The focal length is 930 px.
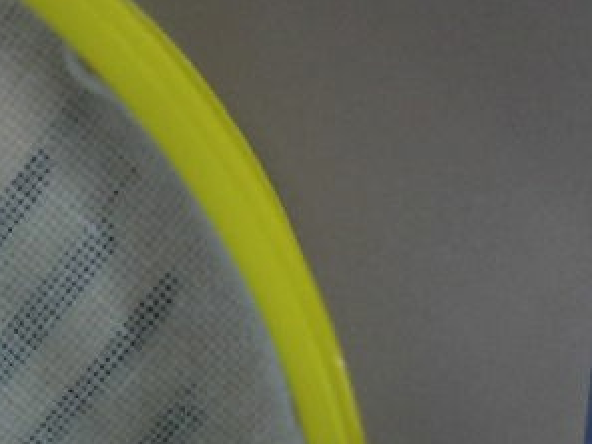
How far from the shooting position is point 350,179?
0.17m

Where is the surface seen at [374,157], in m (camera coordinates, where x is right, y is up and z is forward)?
(0.014, 0.011, 0.168)

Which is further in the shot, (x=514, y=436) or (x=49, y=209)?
(x=514, y=436)

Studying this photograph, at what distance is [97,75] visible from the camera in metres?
0.13

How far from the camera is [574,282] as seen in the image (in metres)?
0.17

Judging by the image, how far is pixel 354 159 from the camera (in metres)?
0.17

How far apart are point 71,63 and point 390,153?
0.202 ft

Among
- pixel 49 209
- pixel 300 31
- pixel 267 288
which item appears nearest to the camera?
pixel 267 288

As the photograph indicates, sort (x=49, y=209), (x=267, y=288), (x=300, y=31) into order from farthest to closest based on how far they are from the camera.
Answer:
(x=300, y=31), (x=49, y=209), (x=267, y=288)

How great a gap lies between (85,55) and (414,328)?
3.37 inches

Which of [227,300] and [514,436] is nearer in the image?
[227,300]

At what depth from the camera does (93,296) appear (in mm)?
143

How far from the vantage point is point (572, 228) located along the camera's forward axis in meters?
0.17

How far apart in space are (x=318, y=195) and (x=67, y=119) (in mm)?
51

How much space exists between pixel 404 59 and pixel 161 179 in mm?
54

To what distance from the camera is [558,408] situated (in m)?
0.18

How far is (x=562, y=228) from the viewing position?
172 millimetres

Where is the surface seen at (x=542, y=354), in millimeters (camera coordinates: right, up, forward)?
(46, -25, 176)

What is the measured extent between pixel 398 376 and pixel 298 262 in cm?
6.2

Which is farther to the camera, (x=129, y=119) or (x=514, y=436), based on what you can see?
(x=514, y=436)

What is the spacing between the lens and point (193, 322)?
14.1 cm

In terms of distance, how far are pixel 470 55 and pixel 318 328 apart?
6.7 centimetres

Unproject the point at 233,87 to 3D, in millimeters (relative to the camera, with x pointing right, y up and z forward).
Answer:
(-11, 24, 164)
